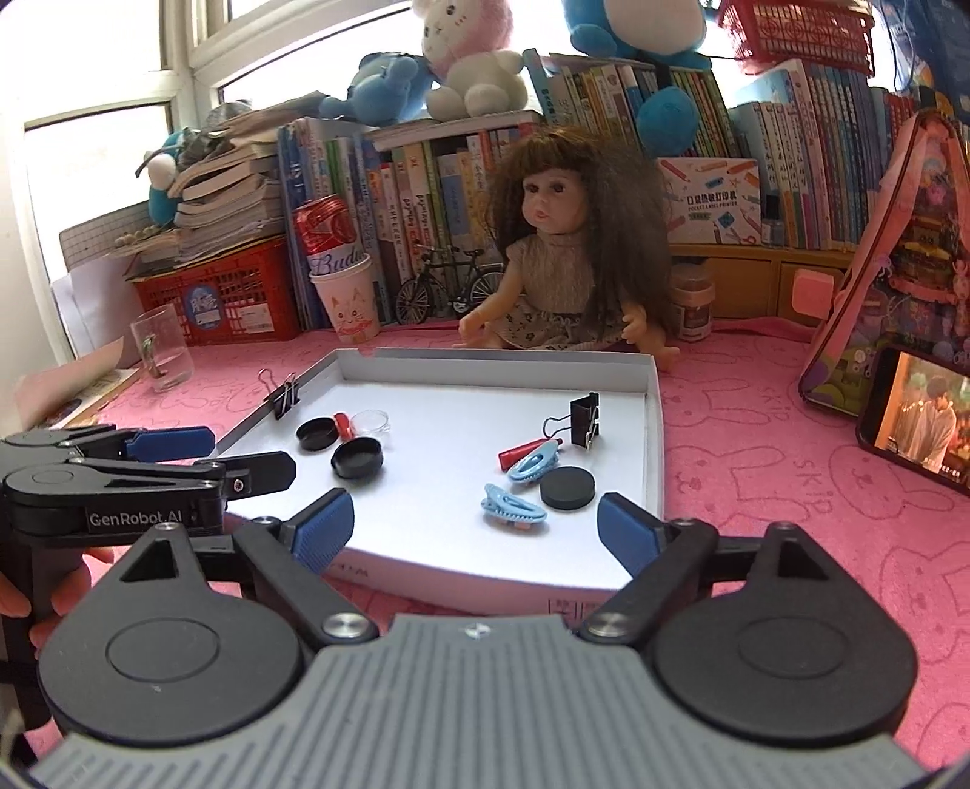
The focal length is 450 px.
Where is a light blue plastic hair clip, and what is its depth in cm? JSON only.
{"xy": [534, 463], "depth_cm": 27.8}
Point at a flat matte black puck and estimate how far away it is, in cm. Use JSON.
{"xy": [567, 489], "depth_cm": 25.9}
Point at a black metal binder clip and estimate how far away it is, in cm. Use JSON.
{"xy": [282, 395], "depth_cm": 35.9}
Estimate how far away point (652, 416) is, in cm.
29.0
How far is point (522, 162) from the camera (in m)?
0.376
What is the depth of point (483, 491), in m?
0.276
